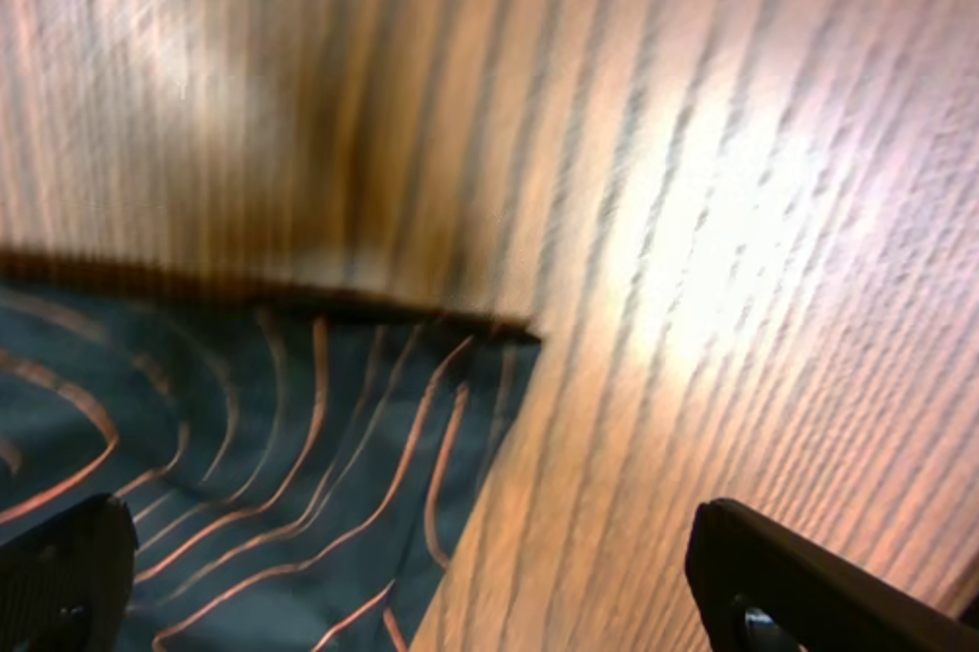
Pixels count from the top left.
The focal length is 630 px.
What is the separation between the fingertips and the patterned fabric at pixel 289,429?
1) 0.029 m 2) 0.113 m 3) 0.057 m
3
